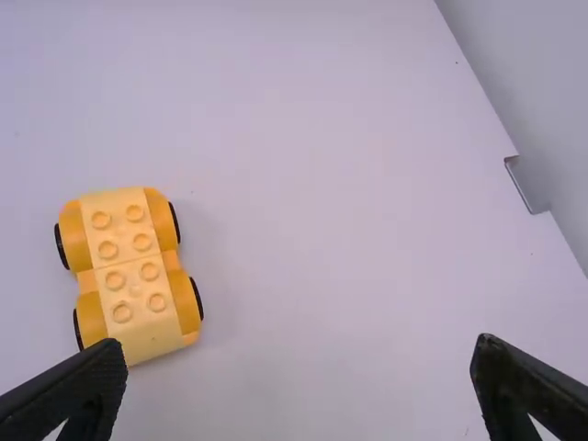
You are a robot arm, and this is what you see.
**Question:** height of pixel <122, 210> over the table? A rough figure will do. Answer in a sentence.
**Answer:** It's 4 centimeters up.

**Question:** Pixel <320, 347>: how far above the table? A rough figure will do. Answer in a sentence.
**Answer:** Its height is 0 centimeters.

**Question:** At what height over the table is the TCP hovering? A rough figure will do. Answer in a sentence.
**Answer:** The drop is 13 centimeters.

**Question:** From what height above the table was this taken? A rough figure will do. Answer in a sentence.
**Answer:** The camera is at 23 centimeters.

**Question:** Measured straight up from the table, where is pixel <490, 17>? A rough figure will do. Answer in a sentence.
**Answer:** It's 3 centimeters up.

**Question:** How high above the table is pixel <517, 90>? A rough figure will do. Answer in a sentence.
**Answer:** Its height is 2 centimeters.

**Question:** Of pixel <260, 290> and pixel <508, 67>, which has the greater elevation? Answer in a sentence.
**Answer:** Pixel <508, 67> is higher.

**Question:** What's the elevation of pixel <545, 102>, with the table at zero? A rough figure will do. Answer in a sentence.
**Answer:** Its height is 3 centimeters.

